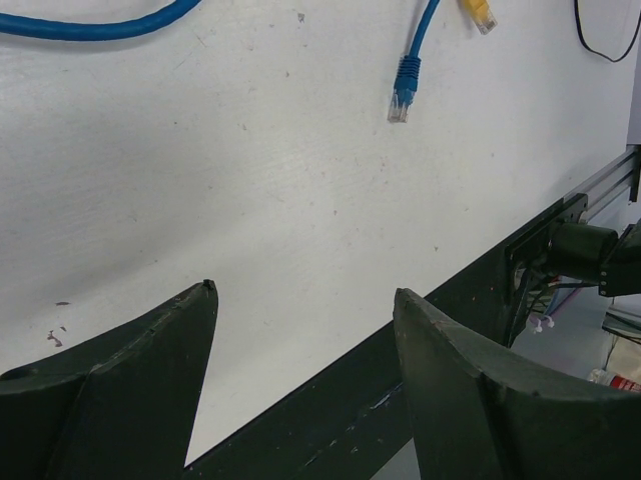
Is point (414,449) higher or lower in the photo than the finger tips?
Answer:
lower
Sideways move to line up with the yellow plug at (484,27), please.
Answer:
right by 13.0 centimeters
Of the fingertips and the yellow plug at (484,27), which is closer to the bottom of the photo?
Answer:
the fingertips
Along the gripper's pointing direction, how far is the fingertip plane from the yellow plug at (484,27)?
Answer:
approx. 25.9 centimeters
